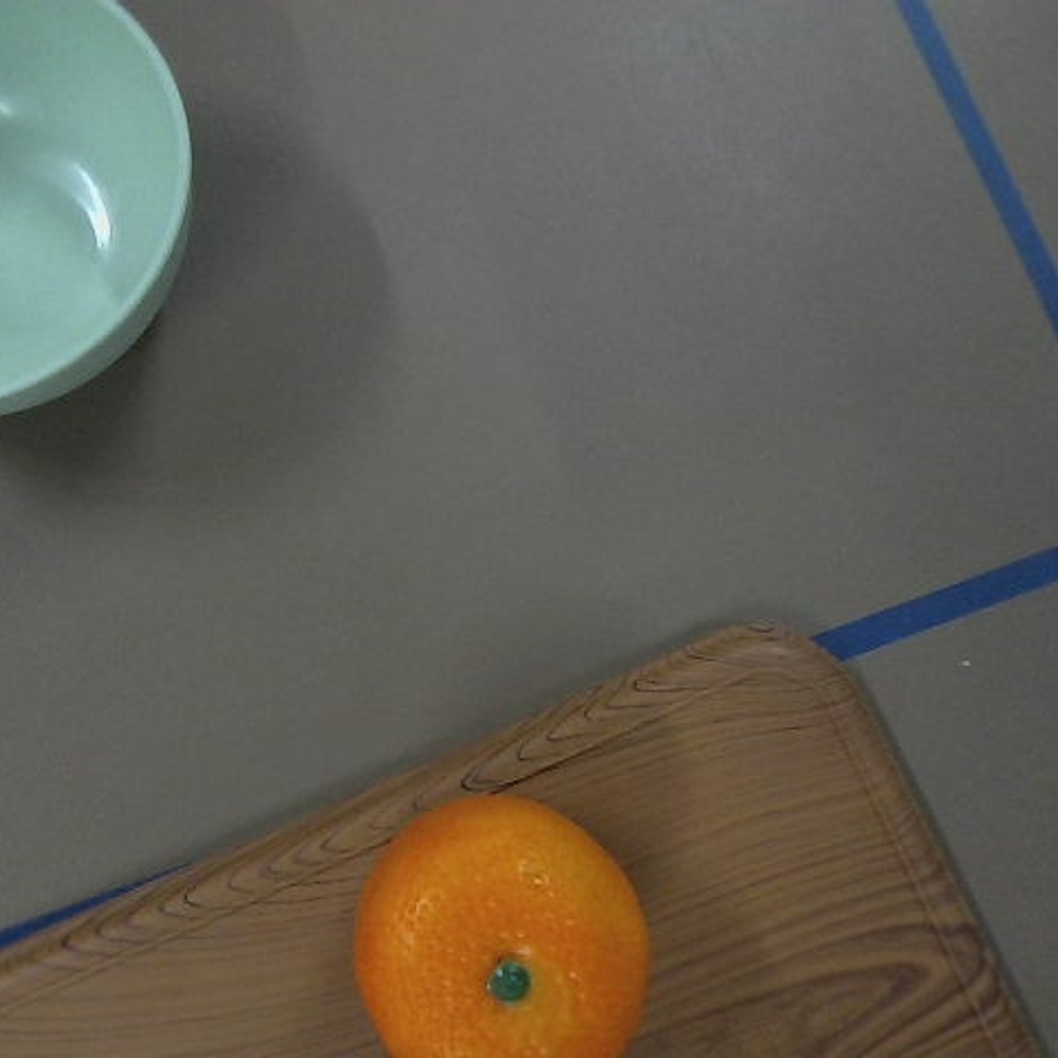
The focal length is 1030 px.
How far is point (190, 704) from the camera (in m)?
0.295
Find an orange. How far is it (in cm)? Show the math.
Position in the image: (501, 926)
Opposite edges: (355, 925), (644, 925)
Apparent size = 644 - 355 = 289 px
Real size: about 6.6 cm
Depth = focal length * real size / apparent size = 1030 * 6.6 / 289 = 23.5 cm
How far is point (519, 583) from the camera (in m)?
0.305
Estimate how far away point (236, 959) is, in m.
0.271
